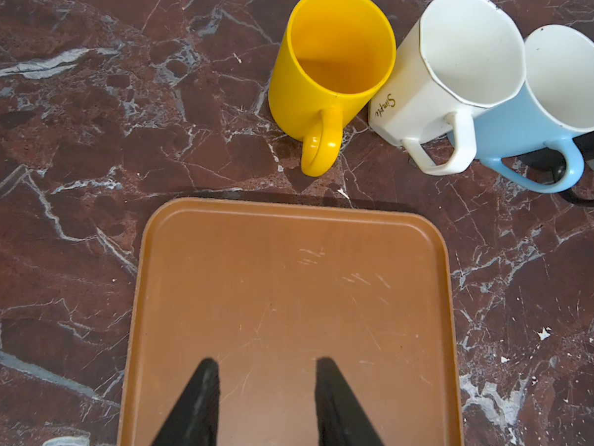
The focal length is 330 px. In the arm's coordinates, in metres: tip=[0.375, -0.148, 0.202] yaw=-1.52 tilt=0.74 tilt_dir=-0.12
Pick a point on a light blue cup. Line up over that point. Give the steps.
Light blue cup: pixel (563, 104)
Going straight down, the gripper lands at: (228, 319)
Error right in the picture ≈ 0.271 m
Error up in the picture ≈ 0.160 m
Picture right, in the arm's axes = (cos(yaw), sin(yaw)) = (cos(-1.52), sin(-1.52)) = (0.051, -0.999)
Picture up, in the arm's axes = (-sin(yaw), cos(yaw)) = (0.999, 0.051)
Move = error right · picture right + error up · picture up = 0.271 · (0.051, -0.999) + 0.160 · (0.999, 0.051) = (0.174, -0.263) m
Target = tip + move = (0.375, -0.148) + (0.174, -0.263) = (0.549, -0.411) m
Length of the move = √(0.174² + (-0.263)²) = 0.315 m
Lined up to begin with (within 0.02 m)? 0.315 ≥ 0.02, so no
